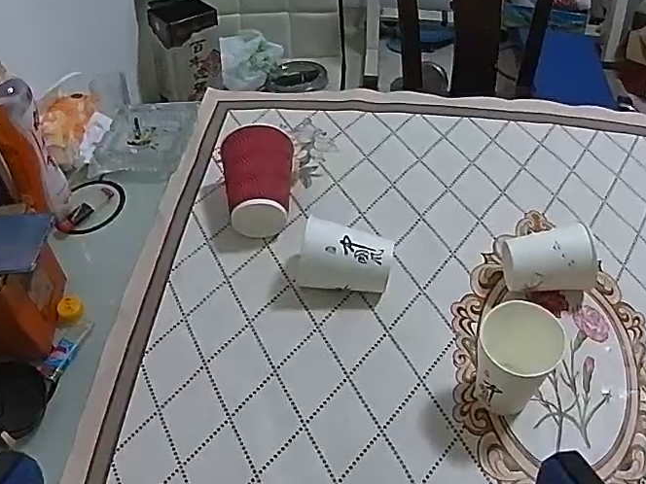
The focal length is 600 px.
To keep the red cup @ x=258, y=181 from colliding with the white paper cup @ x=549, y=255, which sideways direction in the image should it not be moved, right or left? right
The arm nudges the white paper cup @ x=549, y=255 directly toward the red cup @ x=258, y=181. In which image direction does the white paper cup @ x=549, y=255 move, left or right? left
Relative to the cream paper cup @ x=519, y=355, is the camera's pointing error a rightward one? no
